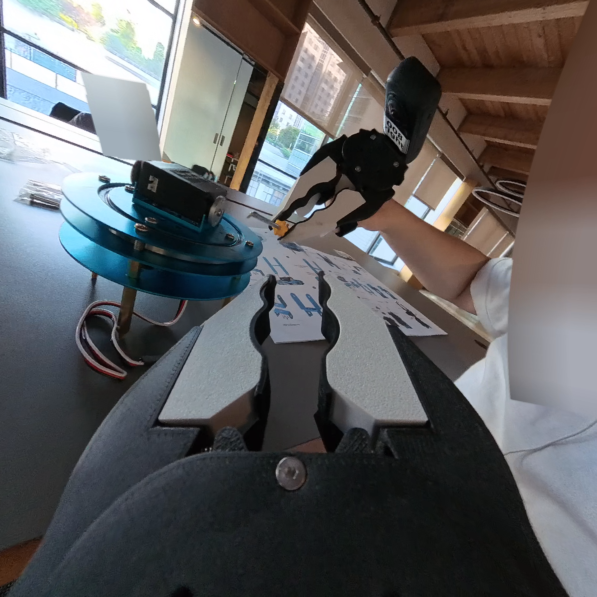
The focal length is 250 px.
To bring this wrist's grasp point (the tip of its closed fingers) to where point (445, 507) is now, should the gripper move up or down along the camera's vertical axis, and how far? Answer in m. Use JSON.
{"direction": "down", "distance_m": 0.052}

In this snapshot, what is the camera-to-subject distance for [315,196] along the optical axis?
29.0 cm

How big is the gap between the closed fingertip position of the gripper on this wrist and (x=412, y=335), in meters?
0.316

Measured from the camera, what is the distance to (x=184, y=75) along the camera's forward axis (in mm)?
2284

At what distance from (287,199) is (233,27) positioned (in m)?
3.385

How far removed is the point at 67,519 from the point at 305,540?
0.045 metres

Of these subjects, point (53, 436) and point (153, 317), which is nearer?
point (53, 436)

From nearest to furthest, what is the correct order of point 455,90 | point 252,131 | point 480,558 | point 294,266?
point 480,558 → point 294,266 → point 252,131 → point 455,90

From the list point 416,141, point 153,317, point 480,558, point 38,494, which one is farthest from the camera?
point 416,141

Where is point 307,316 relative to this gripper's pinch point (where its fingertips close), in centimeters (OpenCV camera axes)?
(1.1, 3.5, 13.7)

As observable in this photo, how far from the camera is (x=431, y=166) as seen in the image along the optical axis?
4.963 metres

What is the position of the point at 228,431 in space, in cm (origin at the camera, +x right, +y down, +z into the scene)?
(-1.7, 3.2, 6.0)

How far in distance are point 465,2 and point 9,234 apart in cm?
401.3

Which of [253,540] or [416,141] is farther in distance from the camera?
[416,141]

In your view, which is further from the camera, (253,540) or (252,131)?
(252,131)

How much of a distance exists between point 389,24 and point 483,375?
451.6cm

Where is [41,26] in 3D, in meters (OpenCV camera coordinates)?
(-2.183, -2.315, 2.130)

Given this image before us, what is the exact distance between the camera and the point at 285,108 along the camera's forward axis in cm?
322.2

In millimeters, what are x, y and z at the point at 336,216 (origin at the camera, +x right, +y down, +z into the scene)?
(41, -87, 267)

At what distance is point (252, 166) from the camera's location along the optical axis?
3002mm

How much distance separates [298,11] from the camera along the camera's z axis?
251.7 centimetres

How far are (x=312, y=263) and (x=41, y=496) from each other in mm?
377

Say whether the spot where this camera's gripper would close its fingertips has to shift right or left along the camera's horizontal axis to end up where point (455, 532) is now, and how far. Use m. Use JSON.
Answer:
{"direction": "right", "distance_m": 0.027}

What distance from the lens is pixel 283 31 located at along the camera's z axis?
8.514 feet

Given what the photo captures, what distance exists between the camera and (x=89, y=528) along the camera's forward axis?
4.6 cm

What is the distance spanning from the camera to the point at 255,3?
7.786 feet

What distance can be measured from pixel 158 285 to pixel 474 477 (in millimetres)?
151
